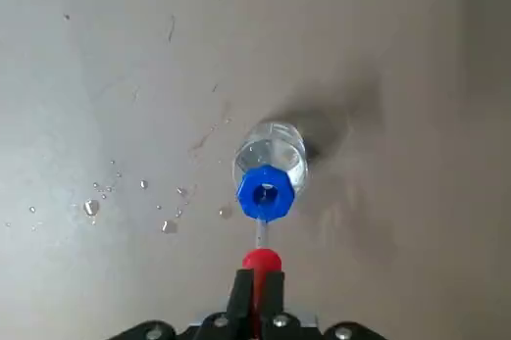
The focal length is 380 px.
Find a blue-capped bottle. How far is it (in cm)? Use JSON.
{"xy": [272, 162], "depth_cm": 25.2}
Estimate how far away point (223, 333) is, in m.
0.102
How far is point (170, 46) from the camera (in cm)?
31.3
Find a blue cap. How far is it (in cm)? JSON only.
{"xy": [265, 194], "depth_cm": 24.0}
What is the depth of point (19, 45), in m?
0.312
